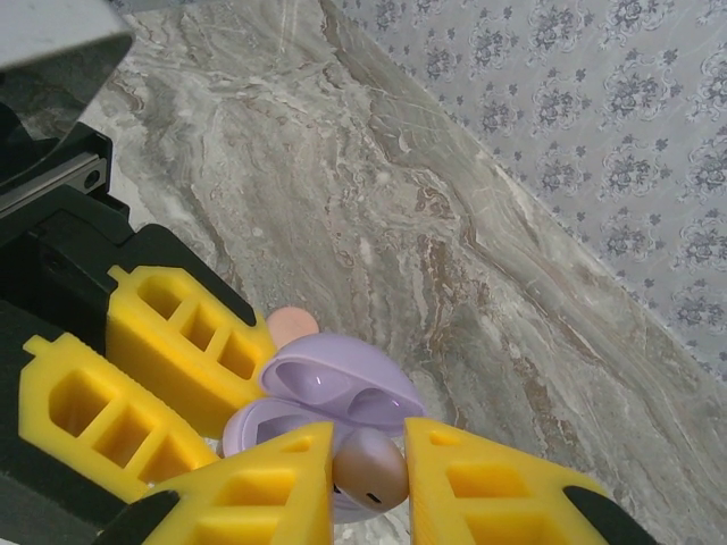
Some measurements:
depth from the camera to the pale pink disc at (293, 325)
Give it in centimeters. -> The depth is 39.2 cm.
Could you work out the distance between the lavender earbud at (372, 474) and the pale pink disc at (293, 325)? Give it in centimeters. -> The distance is about 31.2 cm.
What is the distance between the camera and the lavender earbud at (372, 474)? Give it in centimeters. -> The lavender earbud at (372, 474) sits about 8.7 cm away.
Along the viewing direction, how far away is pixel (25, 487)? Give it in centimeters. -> That's 7.5 cm.
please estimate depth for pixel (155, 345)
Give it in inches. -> That's 4.1 in.
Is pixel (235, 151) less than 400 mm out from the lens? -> no
